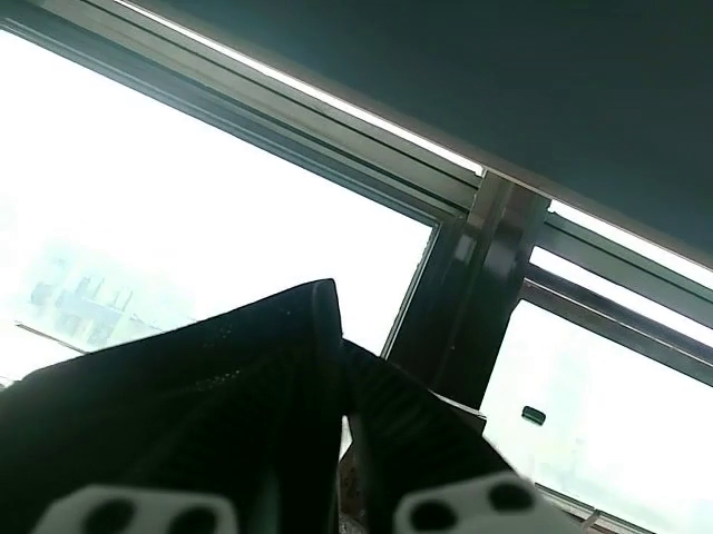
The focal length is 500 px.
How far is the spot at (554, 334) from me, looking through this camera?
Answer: 1.085 m from the camera.
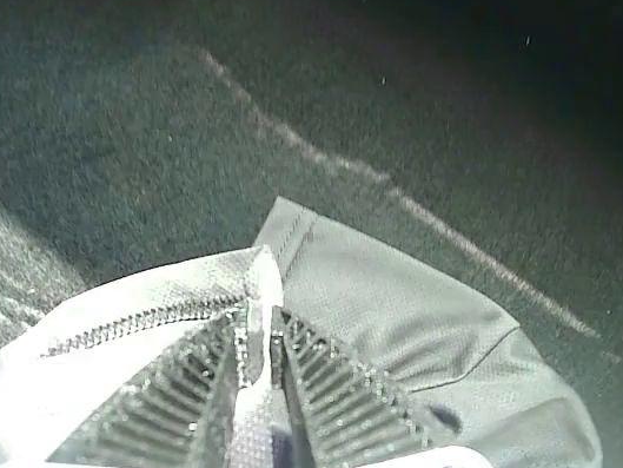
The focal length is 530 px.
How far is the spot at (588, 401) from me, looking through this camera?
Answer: 0.212 m from the camera.
